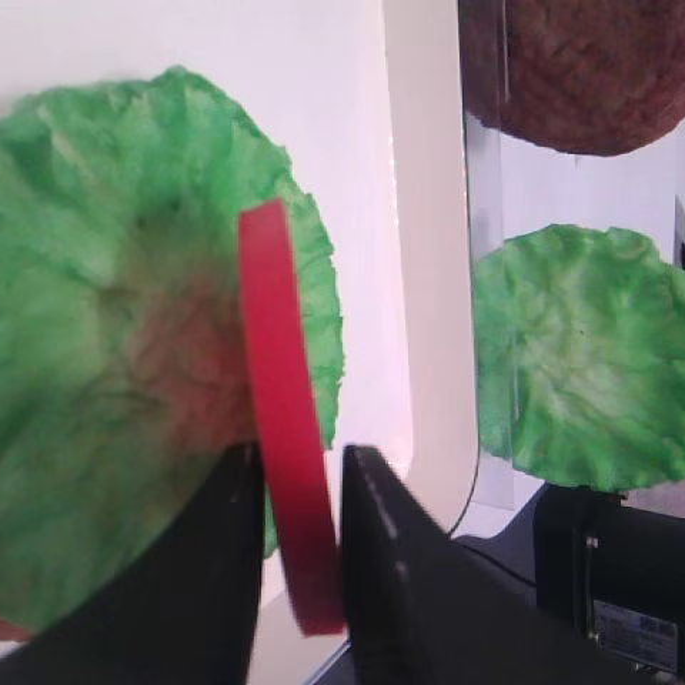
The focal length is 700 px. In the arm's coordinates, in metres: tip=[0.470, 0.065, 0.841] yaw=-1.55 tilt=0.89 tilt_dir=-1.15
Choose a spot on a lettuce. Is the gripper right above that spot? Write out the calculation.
Lettuce: pixel (56, 358)
Where the gripper would land: (144, 433)
Offset right in the image: about -0.021 m
Offset up in the image: about 0.018 m
Image right, in the arm's axes = (cos(yaw), sin(yaw)) = (cos(-1.55), sin(-1.55)) = (0.021, -1.000)
Image up, in the arm's axes = (-sin(yaw), cos(yaw)) = (1.000, 0.021)
Move = offset right * image right + offset up * image up = -0.021 * (0.021, -1.000) + 0.018 * (1.000, 0.021) = (0.018, 0.021) m
New position = tip + move = (0.470, 0.065) + (0.018, 0.021) = (0.488, 0.086) m
Distance to move = sqrt(0.018^2 + 0.021^2) = 0.028 m
Lined up (within 0.02 m)? 0.028 >= 0.02, so no
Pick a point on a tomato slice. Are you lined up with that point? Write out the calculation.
Tomato slice: pixel (284, 430)
Where the gripper would land: (144, 433)
Offset right in the image: about -0.016 m (as if seen from straight overhead; perspective puts the point's pixel right of the landing spot)
Offset up in the image: about 0.011 m
Image right, in the arm's axes = (cos(yaw), sin(yaw)) = (cos(-1.55), sin(-1.55)) = (0.021, -1.000)
Image up, in the arm's axes = (-sin(yaw), cos(yaw)) = (1.000, 0.021)
Move = offset right * image right + offset up * image up = -0.016 * (0.021, -1.000) + 0.011 * (1.000, 0.021) = (0.011, 0.016) m
New position = tip + move = (0.470, 0.065) + (0.011, 0.016) = (0.481, 0.081) m
Distance to move = sqrt(0.011^2 + 0.016^2) = 0.019 m
Lined up (within 0.02 m)? 0.019 < 0.02, so yes
